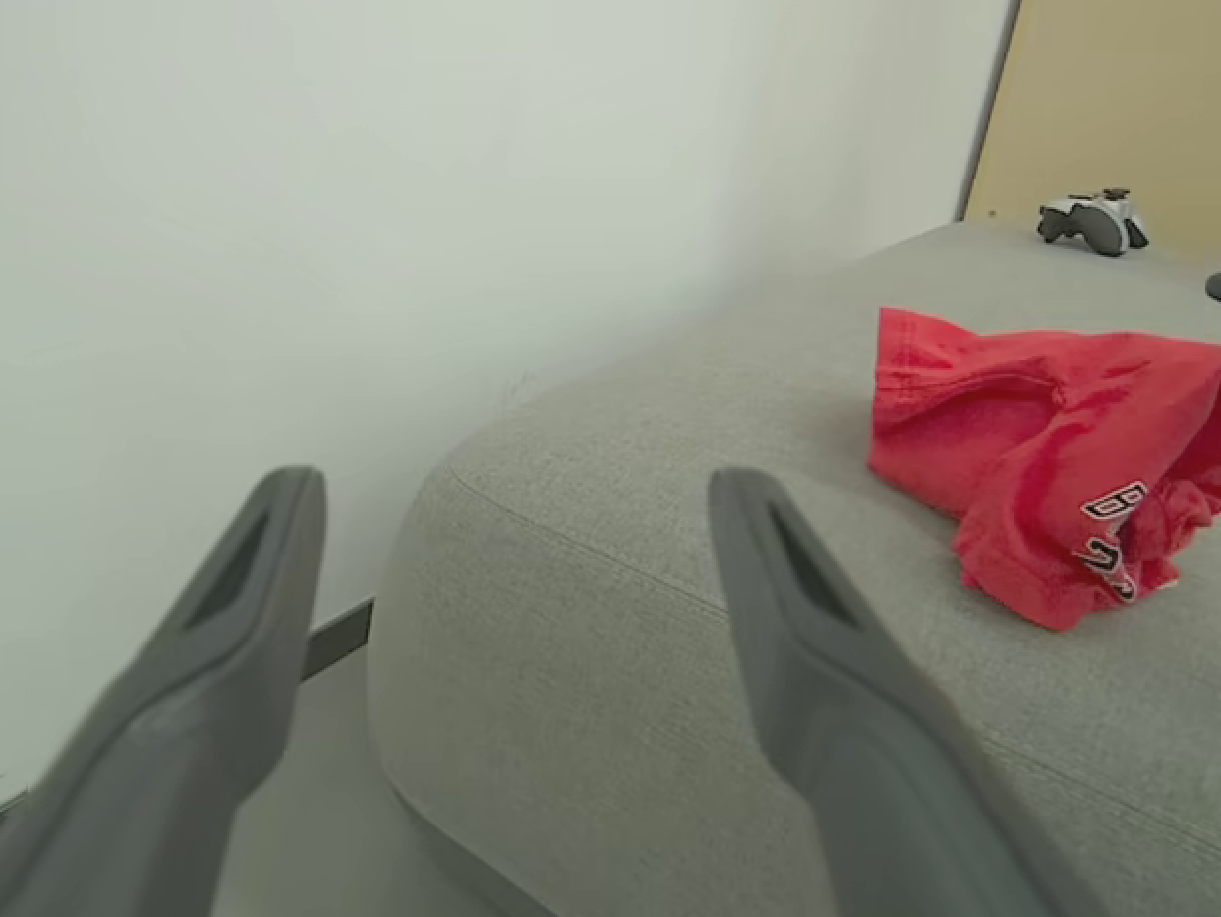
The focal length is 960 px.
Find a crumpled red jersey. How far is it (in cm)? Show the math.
Location: (1064, 454)
Edges: (1055, 629), (1085, 334)
Span in pixels = √((1085 - 1055)² + (629 - 334)²) = 297 px
Actual span ≈ 13.9 cm
Depth = focal length × actual span / span in pixels = 960 × 13.9 / 297 = 44.9 cm
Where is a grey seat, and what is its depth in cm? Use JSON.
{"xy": [617, 733], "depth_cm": 48.9}
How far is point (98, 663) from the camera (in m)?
0.720
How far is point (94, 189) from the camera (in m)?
0.601
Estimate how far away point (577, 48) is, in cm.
90.7
